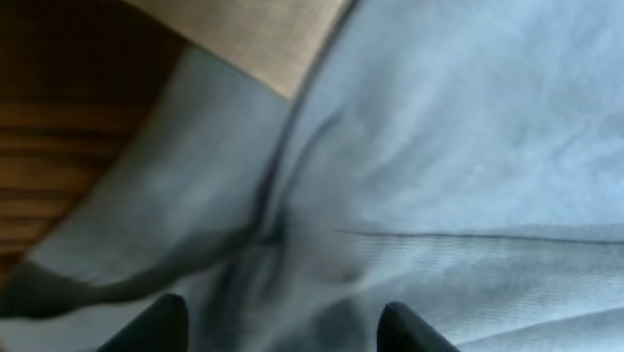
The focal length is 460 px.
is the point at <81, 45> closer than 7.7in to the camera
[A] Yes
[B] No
[A] Yes
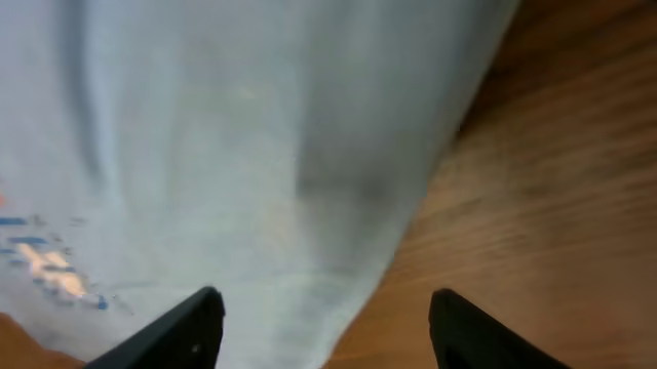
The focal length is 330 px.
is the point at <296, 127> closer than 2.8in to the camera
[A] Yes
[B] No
[B] No
